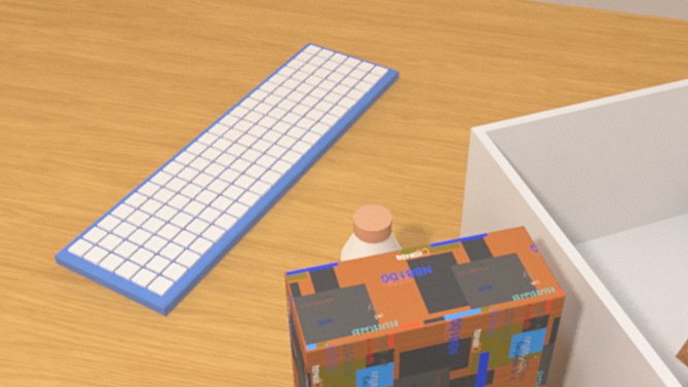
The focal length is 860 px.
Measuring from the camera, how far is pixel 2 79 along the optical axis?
1052mm

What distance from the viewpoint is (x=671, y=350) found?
72.2 cm

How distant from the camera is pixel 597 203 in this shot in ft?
2.595

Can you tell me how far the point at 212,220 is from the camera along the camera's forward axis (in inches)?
32.84

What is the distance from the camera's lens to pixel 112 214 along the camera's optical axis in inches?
33.21

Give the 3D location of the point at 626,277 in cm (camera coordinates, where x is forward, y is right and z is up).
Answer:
(78.6, 26.3, -7.8)

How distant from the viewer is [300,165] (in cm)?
89.9

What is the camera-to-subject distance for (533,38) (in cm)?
111.1

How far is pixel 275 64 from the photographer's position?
3.514ft

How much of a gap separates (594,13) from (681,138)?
436 mm

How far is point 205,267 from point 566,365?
34.3 centimetres

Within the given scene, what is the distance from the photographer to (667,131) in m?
0.759

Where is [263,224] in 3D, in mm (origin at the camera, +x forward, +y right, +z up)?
(853, -80, -30)

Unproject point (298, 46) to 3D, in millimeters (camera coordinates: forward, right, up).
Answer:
(1101, -59, 189)
